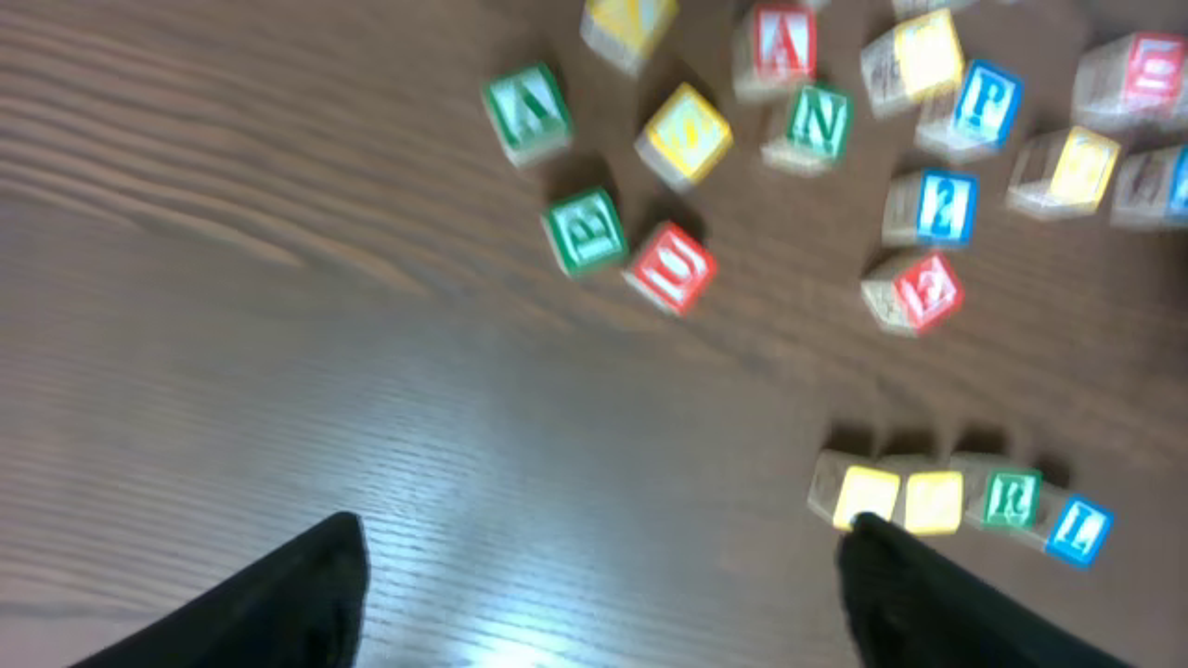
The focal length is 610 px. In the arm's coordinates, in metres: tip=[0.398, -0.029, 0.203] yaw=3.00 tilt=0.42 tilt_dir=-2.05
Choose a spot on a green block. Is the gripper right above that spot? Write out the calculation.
Green block: pixel (583, 225)
Spot straight below the gripper: (534, 375)
Error right in the image ~ 0.021 m
Error up in the image ~ 0.073 m
Image right, in the arm's axes = (cos(yaw), sin(yaw)) = (cos(3.00), sin(3.00)) = (-0.990, 0.141)
Image up, in the arm's axes = (-sin(yaw), cos(yaw)) = (-0.141, -0.990)
Move = error right * image right + error up * image up = 0.021 * (-0.990, 0.141) + 0.073 * (-0.141, -0.990) = (-0.031, -0.069) m
Target = tip + move = (0.398, -0.029) + (-0.031, -0.069) = (0.367, -0.098) m
Distance to move = sqrt((-0.031)**2 + (-0.069)**2) = 0.076 m
Lined up (within 0.02 m)? 0.076 >= 0.02, so no
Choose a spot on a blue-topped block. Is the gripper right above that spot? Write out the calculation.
Blue-topped block: pixel (947, 212)
Spot straight below the gripper: (534, 375)
Error right in the image ~ 0.199 m
Error up in the image ~ 0.083 m
Image right, in the arm's axes = (cos(yaw), sin(yaw)) = (cos(3.00), sin(3.00)) = (-0.990, 0.141)
Image up, in the arm's axes = (-sin(yaw), cos(yaw)) = (-0.141, -0.990)
Move = error right * image right + error up * image up = 0.199 * (-0.990, 0.141) + 0.083 * (-0.141, -0.990) = (-0.209, -0.054) m
Target = tip + move = (0.398, -0.029) + (-0.209, -0.054) = (0.189, -0.083) m
Distance to move = sqrt((-0.209)**2 + (-0.054)**2) = 0.216 m
Lined up (within 0.02 m)? 0.216 >= 0.02, so no
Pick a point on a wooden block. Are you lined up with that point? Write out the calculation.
Wooden block: pixel (522, 95)
Spot straight below the gripper: (534, 375)
Error right in the image ~ -0.007 m
Error up in the image ~ 0.128 m
Image right, in the arm's axes = (cos(yaw), sin(yaw)) = (cos(3.00), sin(3.00)) = (-0.990, 0.141)
Image up, in the arm's axes = (-sin(yaw), cos(yaw)) = (-0.141, -0.990)
Move = error right * image right + error up * image up = -0.007 * (-0.990, 0.141) + 0.128 * (-0.141, -0.990) = (-0.011, -0.128) m
Target = tip + move = (0.398, -0.029) + (-0.011, -0.128) = (0.387, -0.157) m
Distance to move = sqrt((-0.011)**2 + (-0.128)**2) = 0.128 m
Lined up (within 0.02 m)? 0.128 >= 0.02, so no
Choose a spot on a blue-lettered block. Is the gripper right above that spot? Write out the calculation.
Blue-lettered block: pixel (1086, 520)
Spot straight below the gripper: (534, 375)
Error right in the image ~ 0.291 m
Error up in the image ~ -0.077 m
Image right, in the arm's axes = (cos(yaw), sin(yaw)) = (cos(3.00), sin(3.00)) = (-0.990, 0.141)
Image up, in the arm's axes = (-sin(yaw), cos(yaw)) = (-0.141, -0.990)
Move = error right * image right + error up * image up = 0.291 * (-0.990, 0.141) + (-0.077) * (-0.141, -0.990) = (-0.277, 0.117) m
Target = tip + move = (0.398, -0.029) + (-0.277, 0.117) = (0.121, 0.088) m
Distance to move = sqrt((-0.277)**2 + 0.117**2) = 0.301 m
Lined up (within 0.02 m)? 0.301 >= 0.02, so no
